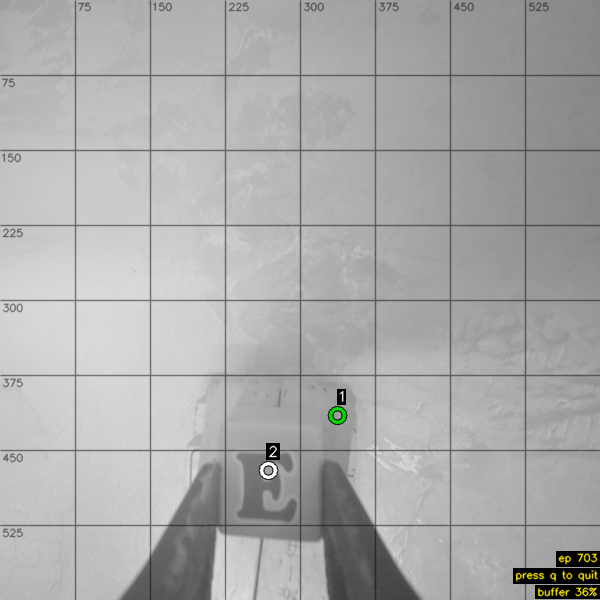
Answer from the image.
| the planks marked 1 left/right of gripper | Right |
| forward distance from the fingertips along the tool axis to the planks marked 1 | 0.020 m |
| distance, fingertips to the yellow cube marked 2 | 0.011 m |
